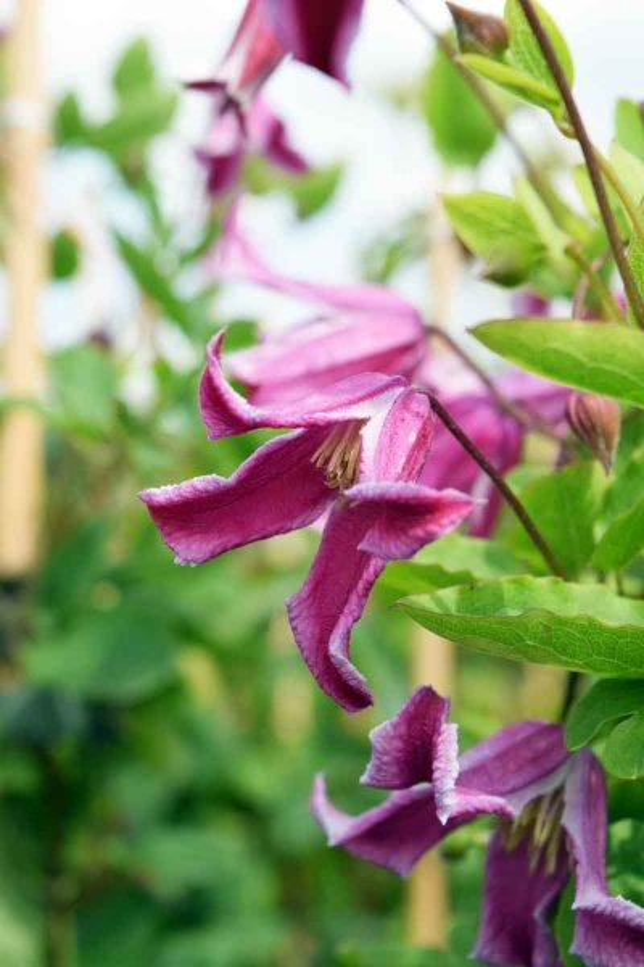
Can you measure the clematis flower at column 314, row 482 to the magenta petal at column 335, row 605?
It comes to 1.9 centimeters.
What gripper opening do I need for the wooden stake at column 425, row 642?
roughly 1.1 centimeters
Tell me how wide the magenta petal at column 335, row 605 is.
That'd be about 1.0 centimeters.
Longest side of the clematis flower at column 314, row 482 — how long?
Best guess, 5.2 centimeters.
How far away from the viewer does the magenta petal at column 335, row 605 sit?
It's 25.2 centimeters away.
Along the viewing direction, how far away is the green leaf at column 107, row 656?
Somewhere near 49.2 centimeters.
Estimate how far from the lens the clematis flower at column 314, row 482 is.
I'd estimate 26.2 centimeters.
